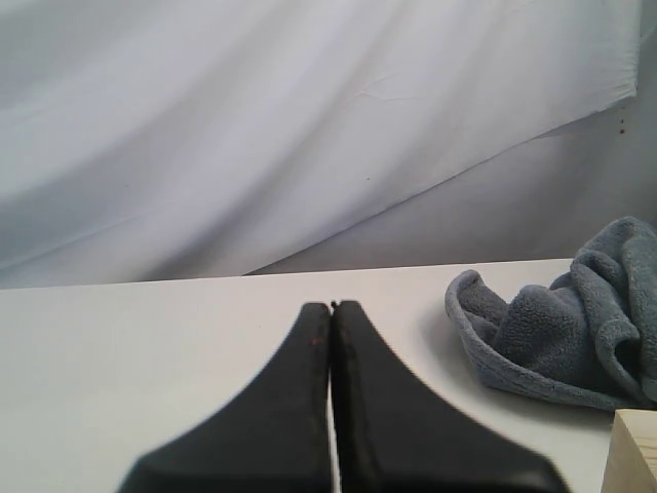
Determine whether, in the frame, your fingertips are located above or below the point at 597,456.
Above.
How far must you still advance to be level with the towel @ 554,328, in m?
0.187 m.
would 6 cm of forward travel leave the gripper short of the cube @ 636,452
No.
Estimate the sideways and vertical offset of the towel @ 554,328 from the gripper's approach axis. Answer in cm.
Right by 14.7 cm, down by 10.9 cm.
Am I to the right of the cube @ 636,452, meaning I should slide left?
No.
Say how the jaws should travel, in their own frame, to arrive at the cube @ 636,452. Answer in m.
Right by 0.113 m, down by 0.073 m, forward by 0.046 m.
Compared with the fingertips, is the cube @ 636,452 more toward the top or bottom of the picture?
Bottom.
